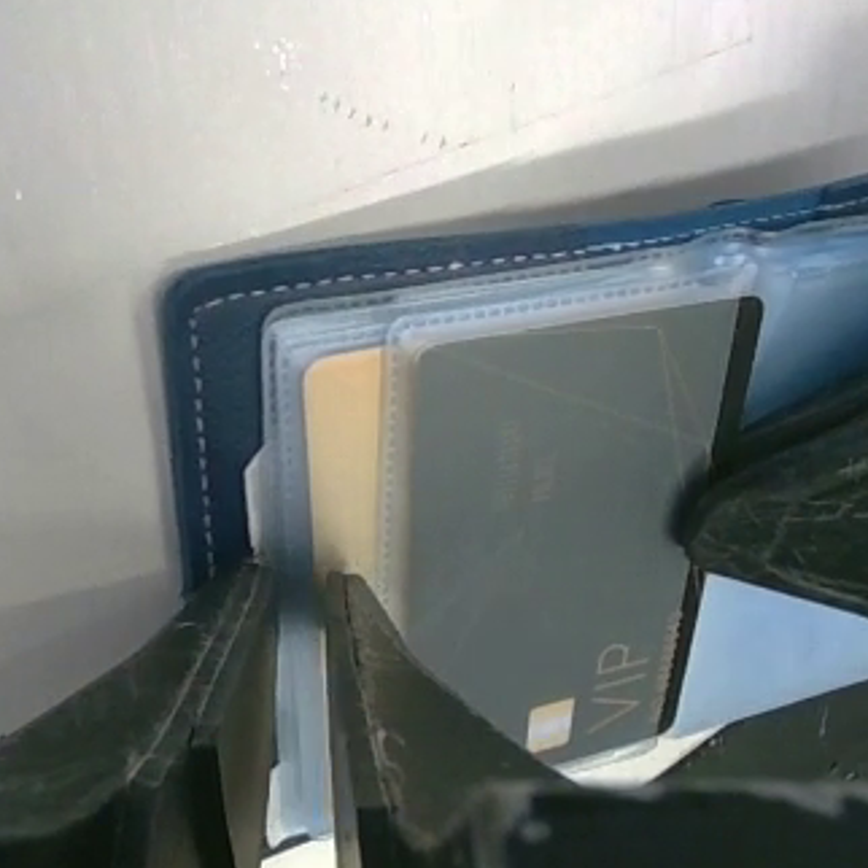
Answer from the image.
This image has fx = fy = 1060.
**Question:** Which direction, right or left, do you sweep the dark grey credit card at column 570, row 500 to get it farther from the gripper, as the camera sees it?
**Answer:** Right

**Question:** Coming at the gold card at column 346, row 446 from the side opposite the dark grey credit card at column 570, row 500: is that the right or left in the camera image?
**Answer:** Left

